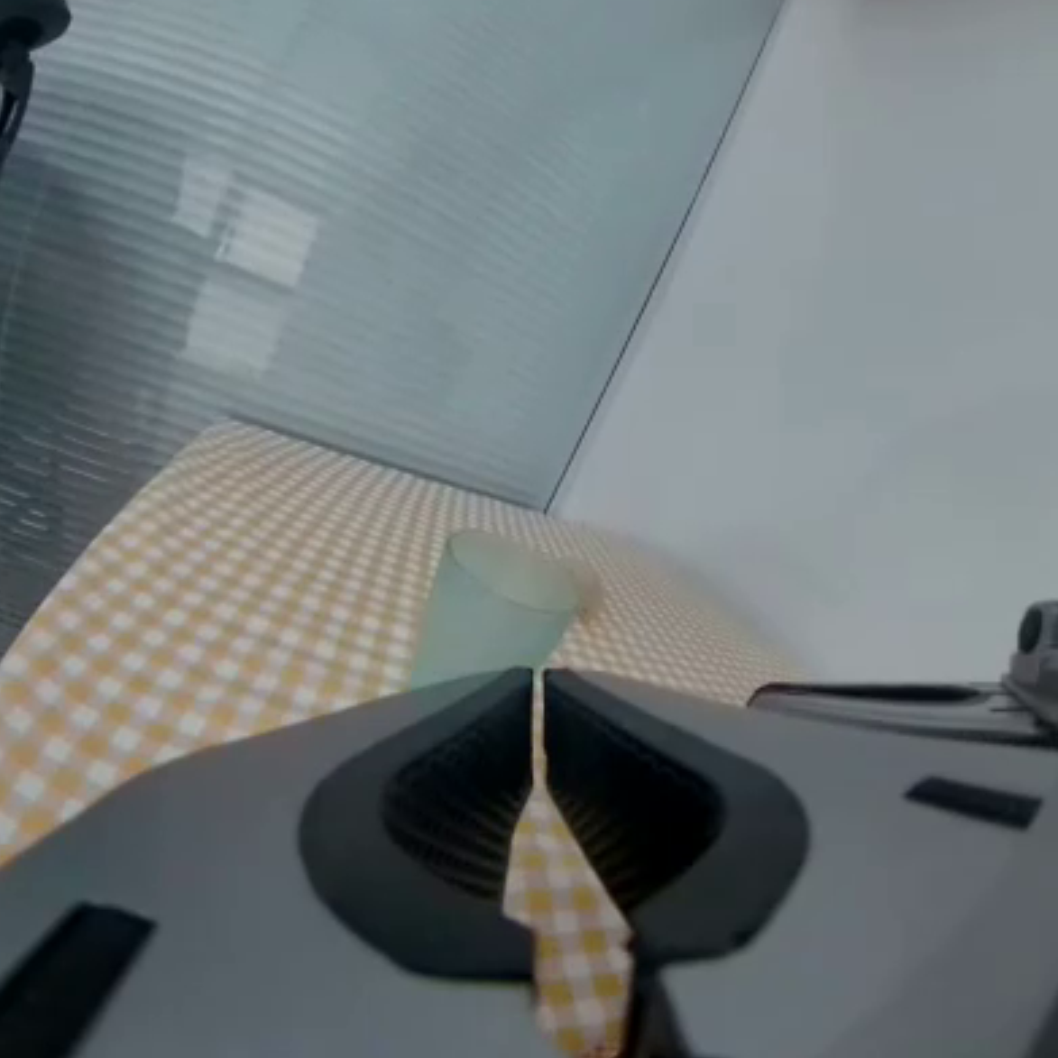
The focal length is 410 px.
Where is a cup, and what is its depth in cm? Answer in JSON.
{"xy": [499, 610], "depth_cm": 17.8}
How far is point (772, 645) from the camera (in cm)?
54.7
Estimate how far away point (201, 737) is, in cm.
12.9
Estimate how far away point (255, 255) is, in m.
0.435
